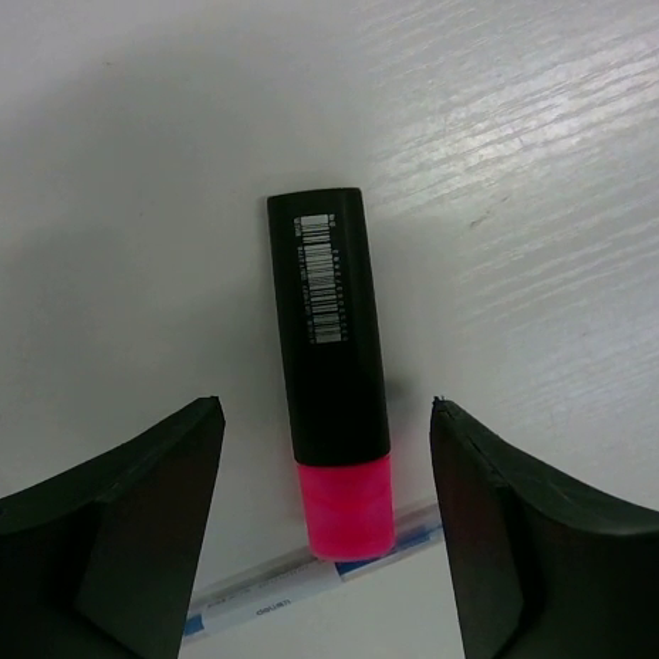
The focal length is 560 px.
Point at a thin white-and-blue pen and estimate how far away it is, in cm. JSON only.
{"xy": [243, 601], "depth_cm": 18.3}
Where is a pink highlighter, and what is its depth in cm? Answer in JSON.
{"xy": [330, 342], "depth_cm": 14.4}
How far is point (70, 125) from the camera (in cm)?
13.8
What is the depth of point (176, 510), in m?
0.114
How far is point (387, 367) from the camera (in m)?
0.160
